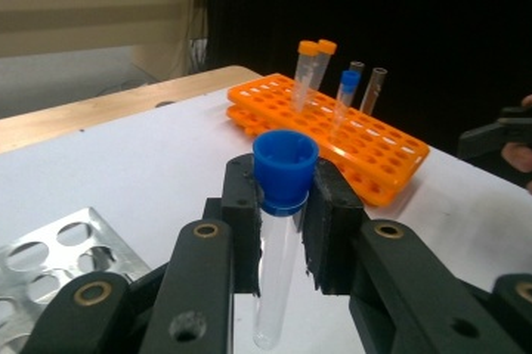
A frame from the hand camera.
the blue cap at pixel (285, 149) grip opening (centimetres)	1.6
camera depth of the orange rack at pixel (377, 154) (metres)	0.365
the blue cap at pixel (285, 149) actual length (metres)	0.025
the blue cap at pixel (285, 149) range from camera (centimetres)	9.9
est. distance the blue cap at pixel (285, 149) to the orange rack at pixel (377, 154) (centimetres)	30.0
